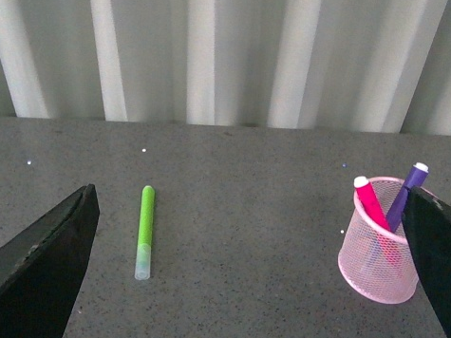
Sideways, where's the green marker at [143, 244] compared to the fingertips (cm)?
left 8.6 cm
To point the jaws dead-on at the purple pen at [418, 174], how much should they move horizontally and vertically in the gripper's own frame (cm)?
right 19.0 cm and down 15.6 cm
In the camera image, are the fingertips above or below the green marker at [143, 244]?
above
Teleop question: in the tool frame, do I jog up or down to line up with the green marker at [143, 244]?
down
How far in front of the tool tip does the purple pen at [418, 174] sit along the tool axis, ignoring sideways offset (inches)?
8.4 in
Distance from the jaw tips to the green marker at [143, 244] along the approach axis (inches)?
8.8 in
